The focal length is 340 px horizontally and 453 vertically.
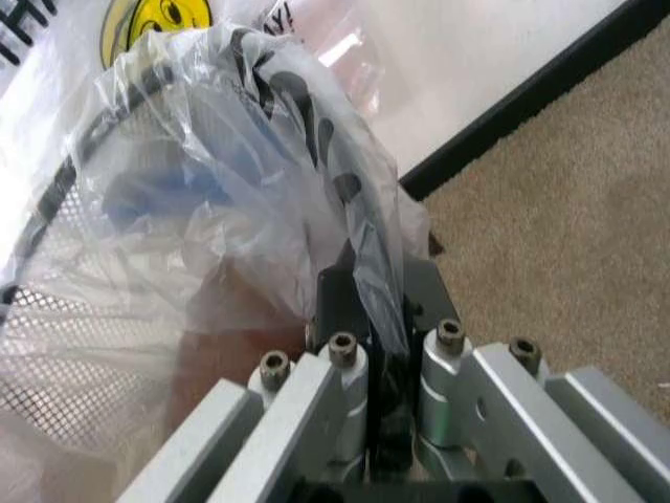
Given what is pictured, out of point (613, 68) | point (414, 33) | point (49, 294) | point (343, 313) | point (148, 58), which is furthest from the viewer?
point (613, 68)

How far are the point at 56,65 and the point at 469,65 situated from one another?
0.442 metres

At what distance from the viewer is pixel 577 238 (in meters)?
0.397

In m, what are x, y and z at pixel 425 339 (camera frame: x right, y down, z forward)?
(0.025, 0.017, 0.090)

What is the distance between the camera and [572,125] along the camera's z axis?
44.6 centimetres

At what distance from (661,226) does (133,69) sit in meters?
0.484

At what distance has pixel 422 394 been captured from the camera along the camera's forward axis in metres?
0.092

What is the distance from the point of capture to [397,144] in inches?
18.70

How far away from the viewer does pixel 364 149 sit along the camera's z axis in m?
0.105

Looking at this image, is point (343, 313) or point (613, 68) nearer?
point (343, 313)

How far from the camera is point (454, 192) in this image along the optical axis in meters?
0.509

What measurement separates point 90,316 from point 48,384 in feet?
0.111

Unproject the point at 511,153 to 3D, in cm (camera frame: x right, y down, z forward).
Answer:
(25.5, -10.7, 47.9)

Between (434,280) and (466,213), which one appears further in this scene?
(466,213)

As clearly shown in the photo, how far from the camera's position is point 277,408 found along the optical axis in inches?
2.71

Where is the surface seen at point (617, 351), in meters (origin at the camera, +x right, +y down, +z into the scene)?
(0.288, 0.074, 0.339)

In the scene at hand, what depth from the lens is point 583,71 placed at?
0.450m

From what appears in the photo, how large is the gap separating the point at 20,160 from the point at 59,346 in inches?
8.22

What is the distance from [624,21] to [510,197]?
209 millimetres

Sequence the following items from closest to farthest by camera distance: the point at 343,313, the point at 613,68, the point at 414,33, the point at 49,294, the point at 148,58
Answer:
the point at 343,313, the point at 148,58, the point at 49,294, the point at 414,33, the point at 613,68

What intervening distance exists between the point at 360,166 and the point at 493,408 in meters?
0.060

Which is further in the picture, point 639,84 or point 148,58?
point 639,84

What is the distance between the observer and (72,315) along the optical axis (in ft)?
0.625
